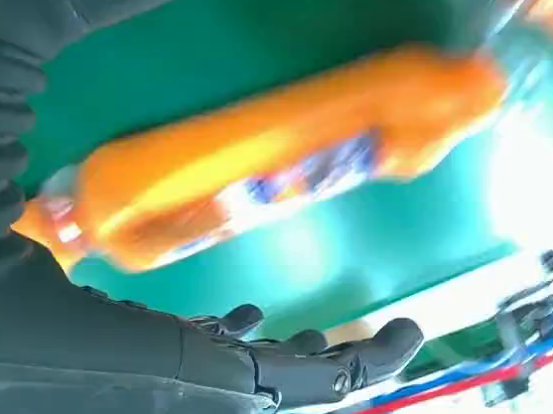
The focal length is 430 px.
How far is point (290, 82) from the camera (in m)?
0.258
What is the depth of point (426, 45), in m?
0.258
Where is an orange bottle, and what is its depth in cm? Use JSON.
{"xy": [367, 123], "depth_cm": 24.4}
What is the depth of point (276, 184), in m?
0.248
